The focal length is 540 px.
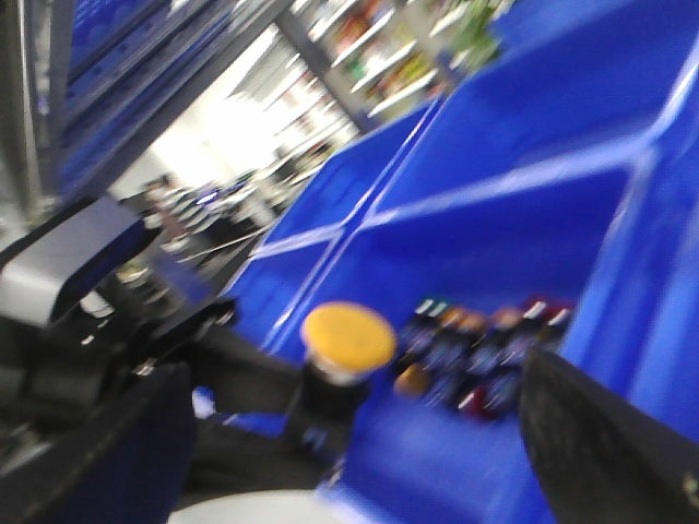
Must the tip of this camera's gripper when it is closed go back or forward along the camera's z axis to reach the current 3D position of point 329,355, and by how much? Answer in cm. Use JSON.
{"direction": "forward", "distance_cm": 8.6}

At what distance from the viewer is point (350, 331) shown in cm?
21.8

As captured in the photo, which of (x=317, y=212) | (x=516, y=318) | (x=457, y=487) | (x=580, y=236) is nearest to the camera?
(x=580, y=236)

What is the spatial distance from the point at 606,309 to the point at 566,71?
0.52 meters

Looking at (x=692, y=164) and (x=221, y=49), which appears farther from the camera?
(x=221, y=49)

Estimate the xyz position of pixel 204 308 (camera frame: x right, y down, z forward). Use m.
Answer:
(-0.079, 0.033, 0.303)

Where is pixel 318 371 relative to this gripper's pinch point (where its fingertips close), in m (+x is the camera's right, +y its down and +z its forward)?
(-0.014, 0.016, 0.096)

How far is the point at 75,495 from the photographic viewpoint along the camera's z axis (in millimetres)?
70

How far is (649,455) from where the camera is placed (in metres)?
0.07

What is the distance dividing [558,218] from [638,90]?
344mm

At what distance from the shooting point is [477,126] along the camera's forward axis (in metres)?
0.86

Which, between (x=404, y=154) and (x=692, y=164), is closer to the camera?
(x=692, y=164)

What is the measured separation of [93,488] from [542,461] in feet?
0.26

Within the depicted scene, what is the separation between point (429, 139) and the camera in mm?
816

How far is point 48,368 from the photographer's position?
0.23 metres

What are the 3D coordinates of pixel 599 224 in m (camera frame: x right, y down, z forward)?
(0.213, -0.021, 0.457)

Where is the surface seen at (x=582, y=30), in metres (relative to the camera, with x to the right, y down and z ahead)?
(0.298, -0.277, 0.684)

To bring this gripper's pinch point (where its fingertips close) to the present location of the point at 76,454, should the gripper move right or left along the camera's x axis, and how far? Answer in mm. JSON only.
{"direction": "left", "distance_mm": 42}

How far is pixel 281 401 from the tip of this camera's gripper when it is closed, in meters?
0.15

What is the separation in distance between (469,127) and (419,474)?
530mm

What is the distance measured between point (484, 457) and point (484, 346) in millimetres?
116

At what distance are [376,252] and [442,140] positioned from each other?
0.748ft

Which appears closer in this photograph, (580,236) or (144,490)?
(144,490)

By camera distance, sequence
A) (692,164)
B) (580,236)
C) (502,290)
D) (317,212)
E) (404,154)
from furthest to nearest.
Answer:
(317,212) → (404,154) → (502,290) → (580,236) → (692,164)

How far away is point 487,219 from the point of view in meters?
0.54

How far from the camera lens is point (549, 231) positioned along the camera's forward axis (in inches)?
19.70

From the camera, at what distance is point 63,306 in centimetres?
22.5
